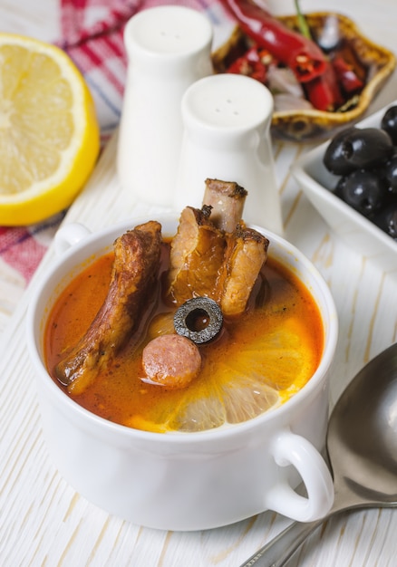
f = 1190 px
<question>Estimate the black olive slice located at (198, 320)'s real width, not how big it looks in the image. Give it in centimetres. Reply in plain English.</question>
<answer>The span of the black olive slice located at (198, 320) from edge to edge is 1.6cm.</answer>
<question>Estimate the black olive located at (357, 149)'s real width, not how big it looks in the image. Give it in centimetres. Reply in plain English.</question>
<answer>The span of the black olive located at (357, 149) from edge to edge is 1.6cm.</answer>
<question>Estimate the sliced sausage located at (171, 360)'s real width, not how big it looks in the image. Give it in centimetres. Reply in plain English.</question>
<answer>The span of the sliced sausage located at (171, 360) from edge to edge is 1.8cm.</answer>
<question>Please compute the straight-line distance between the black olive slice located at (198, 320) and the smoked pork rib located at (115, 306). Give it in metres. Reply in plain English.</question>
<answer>Going straight from the black olive slice located at (198, 320) to the smoked pork rib located at (115, 306) covers 0.029m.</answer>
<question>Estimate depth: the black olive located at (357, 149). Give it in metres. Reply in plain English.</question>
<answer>The black olive located at (357, 149) appears at a camera distance of 0.456m.</answer>
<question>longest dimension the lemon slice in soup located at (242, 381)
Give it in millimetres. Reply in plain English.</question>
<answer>Lengthwise, the lemon slice in soup located at (242, 381) comes in at around 60mm.</answer>
